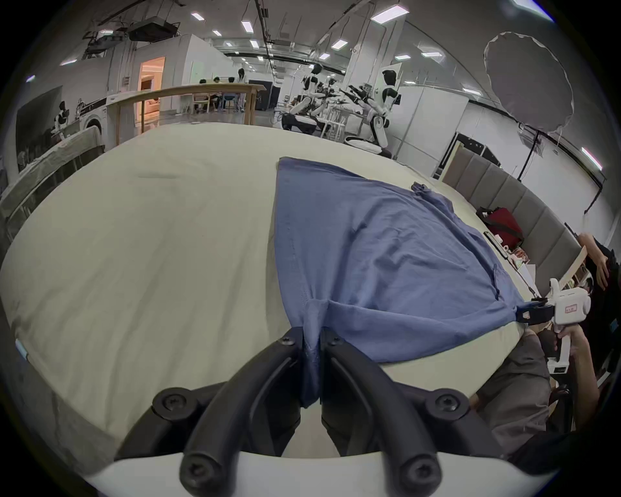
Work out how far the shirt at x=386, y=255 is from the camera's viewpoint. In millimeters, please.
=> around 225mm
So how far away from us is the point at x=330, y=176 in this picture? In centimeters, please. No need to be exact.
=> around 40cm
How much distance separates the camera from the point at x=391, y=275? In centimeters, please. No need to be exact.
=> around 20cm
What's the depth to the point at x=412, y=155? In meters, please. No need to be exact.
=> around 2.67m
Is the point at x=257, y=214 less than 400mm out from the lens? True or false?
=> true
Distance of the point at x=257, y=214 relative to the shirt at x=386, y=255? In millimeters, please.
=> around 180mm
